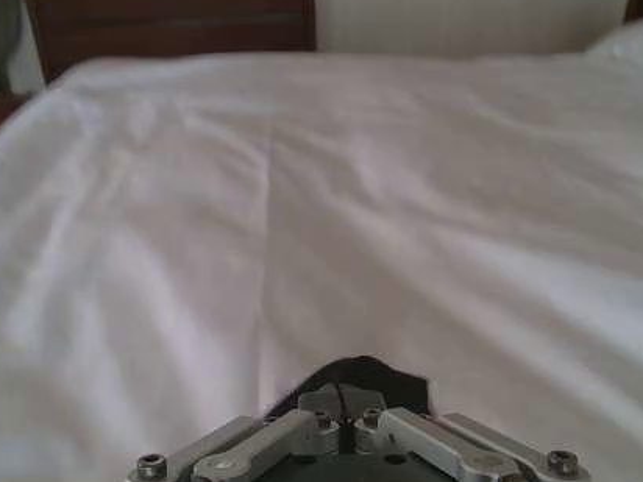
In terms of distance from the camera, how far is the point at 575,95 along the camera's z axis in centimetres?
93.8

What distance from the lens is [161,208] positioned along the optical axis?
23.61 inches

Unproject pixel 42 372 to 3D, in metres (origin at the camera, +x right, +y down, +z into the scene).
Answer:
(-0.190, 0.089, 0.409)

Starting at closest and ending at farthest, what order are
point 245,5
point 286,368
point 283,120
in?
point 286,368 < point 283,120 < point 245,5

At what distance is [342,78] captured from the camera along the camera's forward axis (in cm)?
100.0

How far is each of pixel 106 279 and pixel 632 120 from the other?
681mm

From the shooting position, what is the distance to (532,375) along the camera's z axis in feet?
1.302

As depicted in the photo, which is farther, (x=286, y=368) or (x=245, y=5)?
(x=245, y=5)

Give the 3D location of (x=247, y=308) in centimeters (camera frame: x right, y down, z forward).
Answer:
(-5.5, 5.0, 45.1)

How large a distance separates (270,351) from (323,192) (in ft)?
0.844

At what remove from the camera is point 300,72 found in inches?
40.87

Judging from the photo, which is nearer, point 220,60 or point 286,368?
point 286,368

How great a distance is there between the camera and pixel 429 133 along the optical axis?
76.5cm

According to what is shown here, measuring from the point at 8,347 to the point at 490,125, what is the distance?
0.614 m

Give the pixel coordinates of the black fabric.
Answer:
[348,381]

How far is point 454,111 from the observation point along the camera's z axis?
0.847 meters

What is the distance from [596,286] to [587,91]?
1.989ft

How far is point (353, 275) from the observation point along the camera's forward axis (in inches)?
19.64
